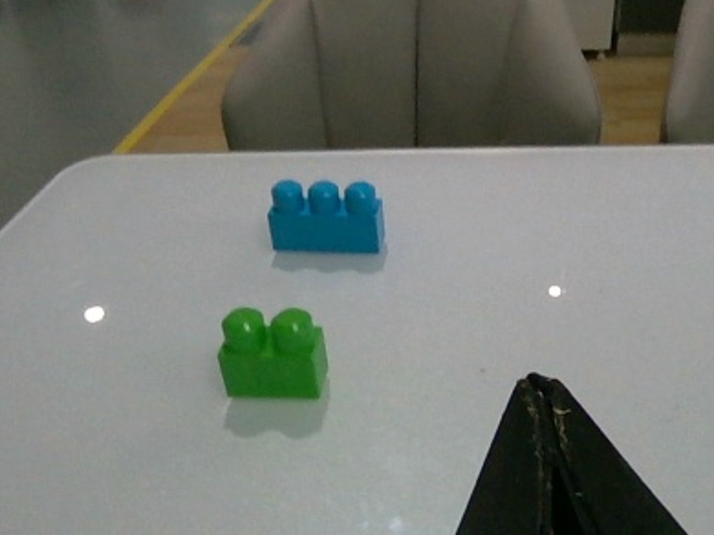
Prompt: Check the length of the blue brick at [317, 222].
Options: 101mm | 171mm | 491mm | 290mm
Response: 101mm

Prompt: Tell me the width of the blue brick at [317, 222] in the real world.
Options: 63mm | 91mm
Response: 63mm

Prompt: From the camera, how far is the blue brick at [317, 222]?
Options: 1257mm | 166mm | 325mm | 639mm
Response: 639mm

